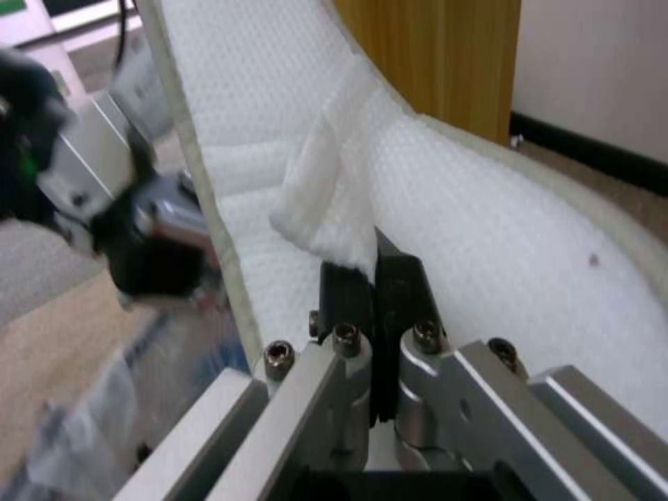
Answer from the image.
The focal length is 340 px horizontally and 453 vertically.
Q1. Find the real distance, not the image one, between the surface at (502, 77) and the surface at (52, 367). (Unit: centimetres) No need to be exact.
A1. 104

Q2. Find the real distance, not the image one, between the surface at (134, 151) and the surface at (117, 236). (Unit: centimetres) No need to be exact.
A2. 3

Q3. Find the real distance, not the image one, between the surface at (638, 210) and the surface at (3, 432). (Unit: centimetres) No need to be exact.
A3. 130

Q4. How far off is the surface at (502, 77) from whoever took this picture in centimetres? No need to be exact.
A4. 59

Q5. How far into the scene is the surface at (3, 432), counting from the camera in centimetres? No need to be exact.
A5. 65

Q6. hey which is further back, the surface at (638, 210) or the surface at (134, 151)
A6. surface at (638, 210)

